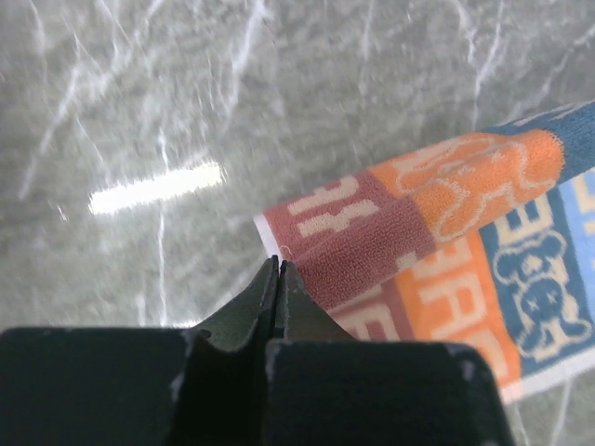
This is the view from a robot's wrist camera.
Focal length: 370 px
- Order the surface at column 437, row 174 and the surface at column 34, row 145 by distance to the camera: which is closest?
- The surface at column 437, row 174
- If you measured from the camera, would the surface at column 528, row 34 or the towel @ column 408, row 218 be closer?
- The towel @ column 408, row 218
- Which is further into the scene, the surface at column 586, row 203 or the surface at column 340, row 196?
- The surface at column 586, row 203
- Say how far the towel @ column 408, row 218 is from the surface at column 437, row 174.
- Roughly 3.6 cm
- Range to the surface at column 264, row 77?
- Roughly 21.6 cm
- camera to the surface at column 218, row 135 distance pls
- Roughly 21.5 cm
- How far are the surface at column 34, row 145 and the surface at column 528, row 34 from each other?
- Roughly 31.0 cm
